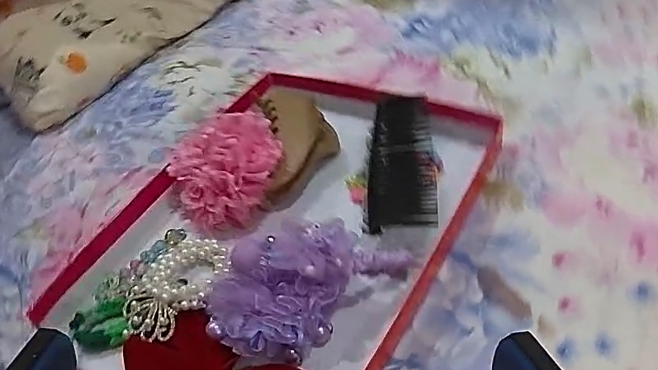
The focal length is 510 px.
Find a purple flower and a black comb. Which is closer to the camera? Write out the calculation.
Purple flower: pixel (287, 294), depth ≈ 27.0 cm
Black comb: pixel (403, 170), depth ≈ 33.4 cm
Compare the depths: 27.0 < 33.4
Closer: purple flower
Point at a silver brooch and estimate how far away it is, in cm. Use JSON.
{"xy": [151, 315], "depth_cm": 29.4}
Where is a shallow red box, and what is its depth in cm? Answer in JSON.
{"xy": [469, 191], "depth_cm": 29.6}
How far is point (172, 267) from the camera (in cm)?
32.1
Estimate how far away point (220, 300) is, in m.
0.276
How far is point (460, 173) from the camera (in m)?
0.340
